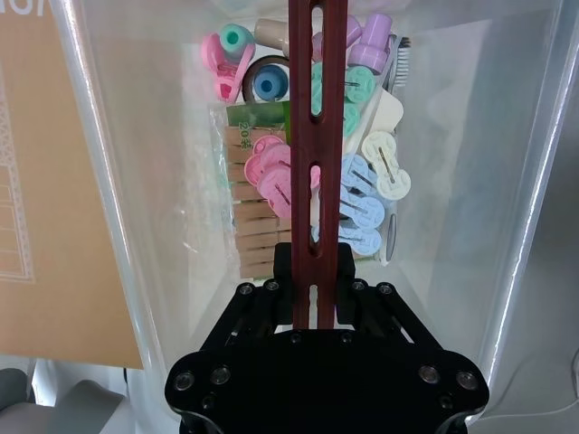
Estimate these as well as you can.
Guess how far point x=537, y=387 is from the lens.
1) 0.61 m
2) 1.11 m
2)
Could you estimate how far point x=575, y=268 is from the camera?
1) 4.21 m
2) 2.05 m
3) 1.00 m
3)
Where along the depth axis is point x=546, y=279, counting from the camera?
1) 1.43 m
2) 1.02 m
2)
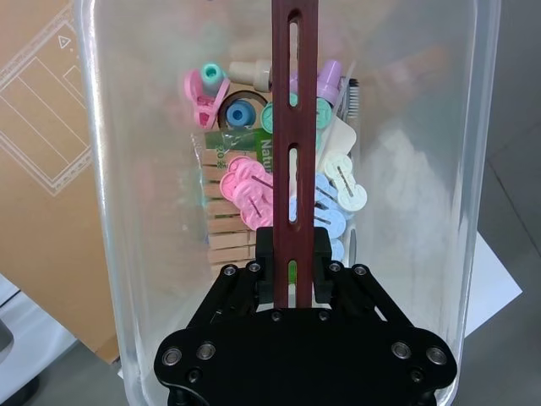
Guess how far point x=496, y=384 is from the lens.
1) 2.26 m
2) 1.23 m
2)
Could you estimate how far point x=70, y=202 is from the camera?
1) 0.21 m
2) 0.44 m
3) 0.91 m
2)
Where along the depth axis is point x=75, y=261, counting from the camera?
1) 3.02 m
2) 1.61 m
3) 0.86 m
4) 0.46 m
4)
